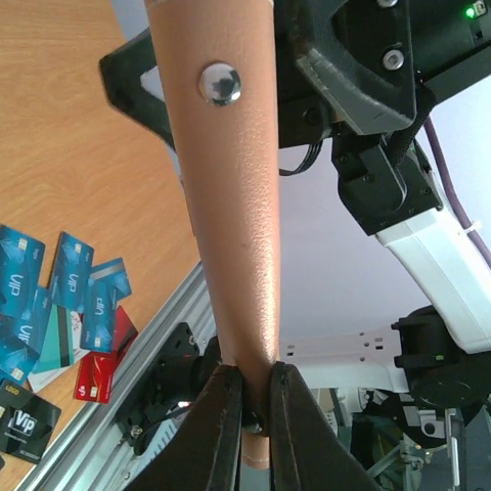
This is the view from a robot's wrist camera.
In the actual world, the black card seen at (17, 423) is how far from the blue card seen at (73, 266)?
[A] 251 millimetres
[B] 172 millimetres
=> B
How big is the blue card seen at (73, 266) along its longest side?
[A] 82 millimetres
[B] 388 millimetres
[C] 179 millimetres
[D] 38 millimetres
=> A
